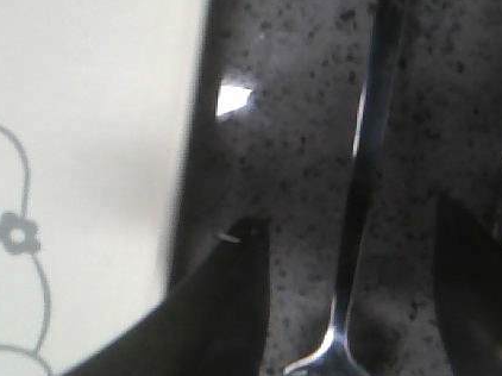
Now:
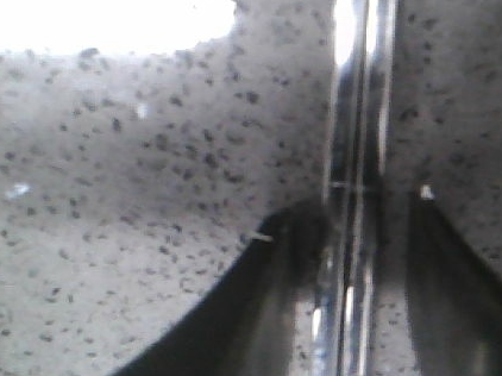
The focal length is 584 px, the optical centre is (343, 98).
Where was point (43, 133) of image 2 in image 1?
[292, 76]
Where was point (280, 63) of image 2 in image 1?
[485, 41]
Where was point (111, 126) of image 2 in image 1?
[344, 77]
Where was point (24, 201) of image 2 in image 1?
[261, 132]
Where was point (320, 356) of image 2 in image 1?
hidden
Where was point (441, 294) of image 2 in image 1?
on the gripper
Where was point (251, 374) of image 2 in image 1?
on the gripper
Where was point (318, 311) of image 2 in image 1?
hidden
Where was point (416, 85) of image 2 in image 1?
out of view
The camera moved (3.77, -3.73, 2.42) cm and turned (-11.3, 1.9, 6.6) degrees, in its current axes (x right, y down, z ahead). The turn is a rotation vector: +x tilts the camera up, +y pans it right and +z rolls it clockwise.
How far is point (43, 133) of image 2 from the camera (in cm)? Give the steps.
In image 1: (292, 76)
Lens distortion: small
Without the rotation = (292, 76) rotated by (11.3, -1.9, -6.6) degrees = (262, -34)
Shift in x = 262 − 43 = 219 px
Pixels from centre = 262 − 343 = -81 px
Depth = (focal length × move right − pixels from centre × move ahead) ÷ shift = (584 × 3.77 − (-81) × 2.42) ÷ 219 = (2201.68 − (-196.02)) ÷ 219 = 2397.7 ÷ 219 = 10.9 cm
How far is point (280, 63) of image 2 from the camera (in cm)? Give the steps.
In image 1: (485, 41)
Lens distortion: small
Without the rotation = (485, 41) rotated by (11.3, -1.9, -6.6) degrees = (456, -94)
Shift in x = 456 − 280 = 176 px
Pixels from centre = 456 − 343 = 113 px
Depth = (focal length × move right − pixels from centre × move ahead) ÷ shift = (584 × 3.77 − 113 × 2.42) ÷ 176 = (2201.68 − 273.46) ÷ 176 = 1928.22 ÷ 176 = 11.0 cm
